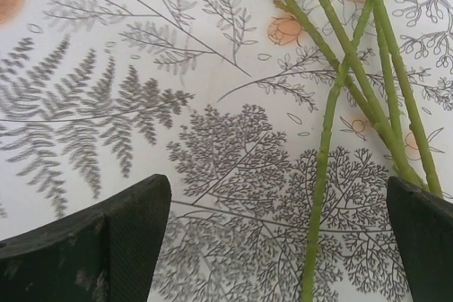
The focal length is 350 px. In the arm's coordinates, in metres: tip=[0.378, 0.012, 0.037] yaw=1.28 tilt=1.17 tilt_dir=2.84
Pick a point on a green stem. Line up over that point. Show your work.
Green stem: pixel (379, 12)
Spot straight below the gripper: (276, 192)
Gap right in the image ≈ 0.055 m
Gap up in the image ≈ 0.096 m
Image right, in the arm's axes = (cos(yaw), sin(yaw)) = (cos(1.28), sin(1.28)) = (0.287, 0.958)
Image up, in the arm's axes = (-sin(yaw), cos(yaw)) = (-0.958, 0.287)
Move = gap right × image right + gap up × image up = 0.055 × (0.287, 0.958) + 0.096 × (-0.958, 0.287) = (-0.076, 0.080) m
Target = tip + move = (0.378, 0.012) + (-0.076, 0.080) = (0.302, 0.092) m
Length of the move = √((-0.076)² + 0.080²) = 0.110 m
Lined up already (within 0.02 m)? 0.110 ≥ 0.02, so no
